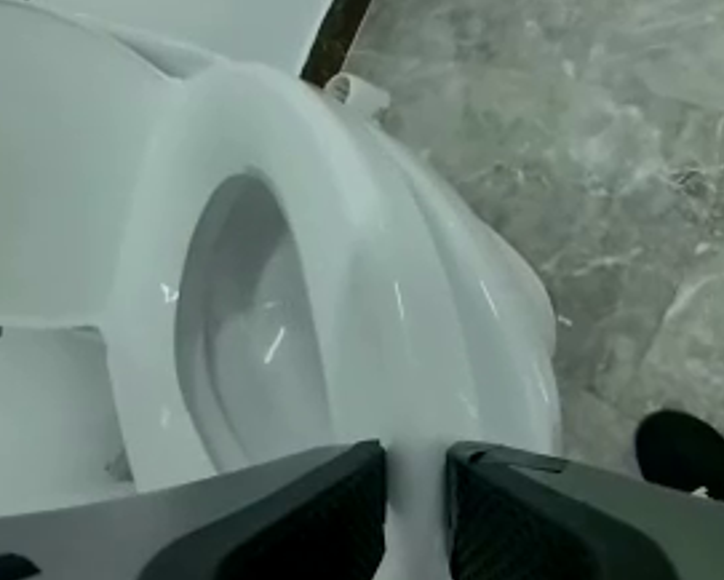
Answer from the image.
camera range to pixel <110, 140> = 393 millimetres.
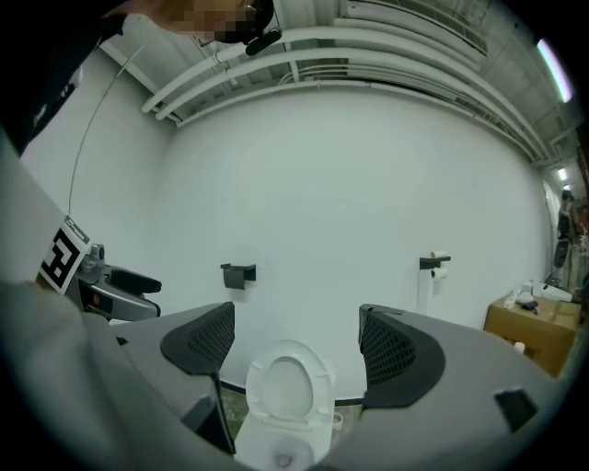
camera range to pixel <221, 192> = 864 millimetres.
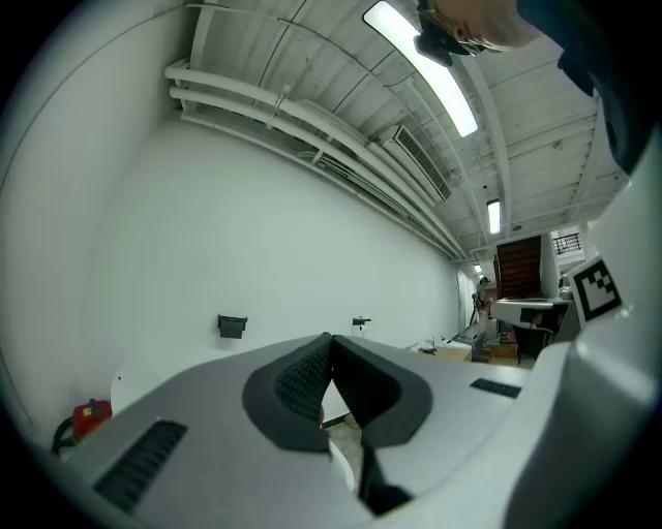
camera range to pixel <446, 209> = 2327 millimetres.
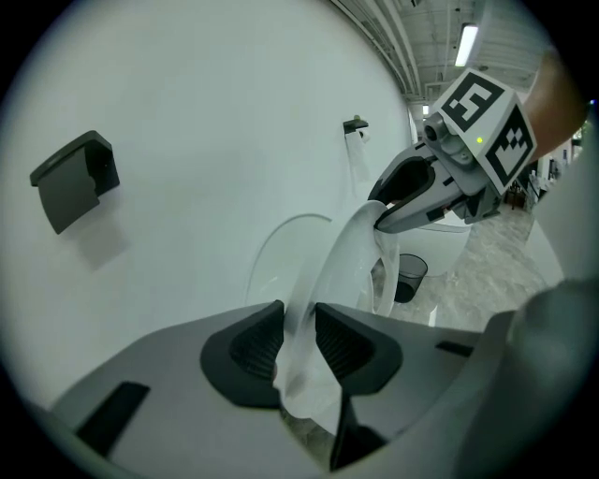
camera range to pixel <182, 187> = 276 millimetres.
